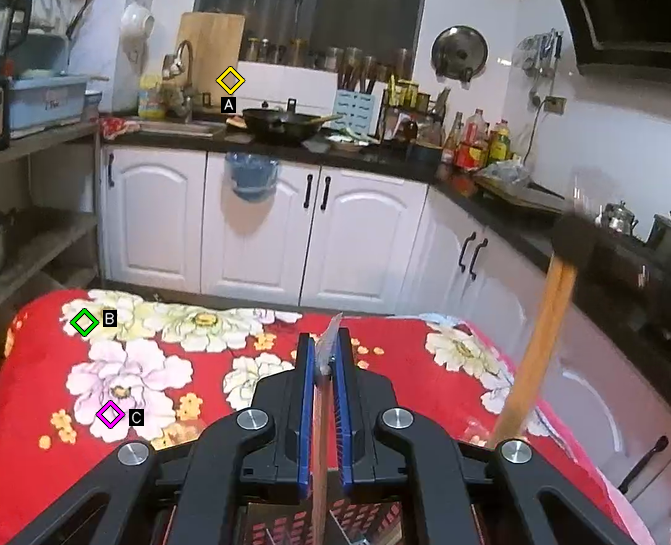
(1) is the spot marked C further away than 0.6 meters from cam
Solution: Nope.
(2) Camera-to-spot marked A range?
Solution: 1.591 meters.
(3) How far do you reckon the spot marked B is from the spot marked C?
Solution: 0.163 meters.
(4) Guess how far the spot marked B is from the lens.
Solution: 0.459 meters.
